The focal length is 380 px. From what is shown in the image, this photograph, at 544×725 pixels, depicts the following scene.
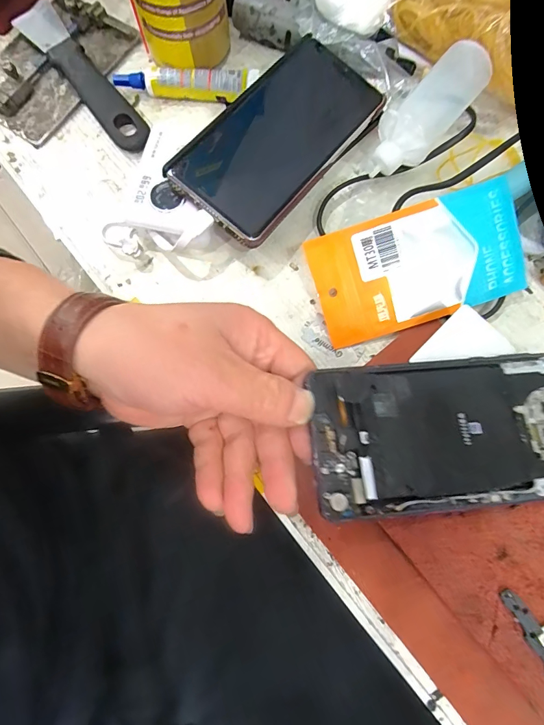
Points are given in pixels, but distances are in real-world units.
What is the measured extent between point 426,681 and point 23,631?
0.263 metres

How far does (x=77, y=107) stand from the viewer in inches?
11.96

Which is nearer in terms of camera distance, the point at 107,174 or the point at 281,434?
the point at 281,434

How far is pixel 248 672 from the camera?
29.0 centimetres

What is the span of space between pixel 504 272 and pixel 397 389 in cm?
11.7

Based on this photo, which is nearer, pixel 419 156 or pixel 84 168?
pixel 419 156

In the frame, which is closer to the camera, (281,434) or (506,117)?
(281,434)

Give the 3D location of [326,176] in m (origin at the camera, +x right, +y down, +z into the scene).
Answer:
(0.040, -0.136, 0.279)

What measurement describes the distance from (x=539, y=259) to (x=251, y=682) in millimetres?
370

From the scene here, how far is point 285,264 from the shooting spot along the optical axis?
0.267 metres

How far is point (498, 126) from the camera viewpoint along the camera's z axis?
28.4 cm

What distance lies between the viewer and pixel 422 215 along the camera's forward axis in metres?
0.229

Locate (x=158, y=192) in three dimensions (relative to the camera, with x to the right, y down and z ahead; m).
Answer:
(-0.075, -0.112, 0.251)

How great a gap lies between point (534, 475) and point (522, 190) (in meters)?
0.185

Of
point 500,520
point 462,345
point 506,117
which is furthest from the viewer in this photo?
point 506,117

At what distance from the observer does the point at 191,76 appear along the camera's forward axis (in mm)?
287

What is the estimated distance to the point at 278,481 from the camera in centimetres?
19.1

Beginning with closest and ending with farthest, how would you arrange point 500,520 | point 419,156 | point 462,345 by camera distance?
point 500,520, point 462,345, point 419,156

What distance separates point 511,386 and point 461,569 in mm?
97

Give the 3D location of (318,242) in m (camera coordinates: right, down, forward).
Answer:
(0.029, -0.074, 0.235)

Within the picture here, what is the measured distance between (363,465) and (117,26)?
1.290 feet

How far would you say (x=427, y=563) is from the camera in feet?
0.625

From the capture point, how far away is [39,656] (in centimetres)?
27.3
